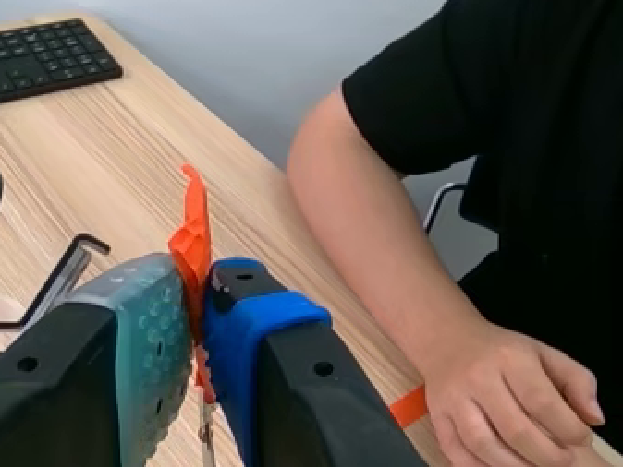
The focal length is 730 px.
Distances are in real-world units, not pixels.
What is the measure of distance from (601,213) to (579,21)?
0.145 metres

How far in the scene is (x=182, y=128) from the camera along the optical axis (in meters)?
0.741

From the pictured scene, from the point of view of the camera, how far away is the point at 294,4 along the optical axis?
88.1 cm

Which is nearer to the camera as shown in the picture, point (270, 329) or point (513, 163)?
point (270, 329)

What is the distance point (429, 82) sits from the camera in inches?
24.02

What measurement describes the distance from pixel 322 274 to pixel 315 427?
536mm

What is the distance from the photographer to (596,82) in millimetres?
554

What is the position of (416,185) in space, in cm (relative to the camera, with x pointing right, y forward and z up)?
(12.8, 90.5, 5.8)

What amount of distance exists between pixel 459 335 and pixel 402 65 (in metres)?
0.244

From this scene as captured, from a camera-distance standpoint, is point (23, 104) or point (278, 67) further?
point (278, 67)

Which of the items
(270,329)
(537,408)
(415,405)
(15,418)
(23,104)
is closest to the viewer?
(15,418)

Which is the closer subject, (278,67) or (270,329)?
(270,329)

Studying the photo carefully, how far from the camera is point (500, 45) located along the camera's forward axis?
584mm

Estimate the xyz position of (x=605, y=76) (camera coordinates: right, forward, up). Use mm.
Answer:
(215, 548, 115)

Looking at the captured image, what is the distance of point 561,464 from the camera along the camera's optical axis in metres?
0.420

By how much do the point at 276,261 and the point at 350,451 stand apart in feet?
1.779

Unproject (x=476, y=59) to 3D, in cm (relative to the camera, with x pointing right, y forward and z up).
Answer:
(13.1, 59.3, 13.8)

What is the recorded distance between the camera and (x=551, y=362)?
18.19 inches

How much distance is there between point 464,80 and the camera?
599mm

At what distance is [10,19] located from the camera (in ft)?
2.956

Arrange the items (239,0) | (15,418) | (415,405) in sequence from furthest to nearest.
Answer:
(239,0) → (415,405) → (15,418)

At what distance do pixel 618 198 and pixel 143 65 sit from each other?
1.717 feet

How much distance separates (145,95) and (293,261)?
0.944 ft
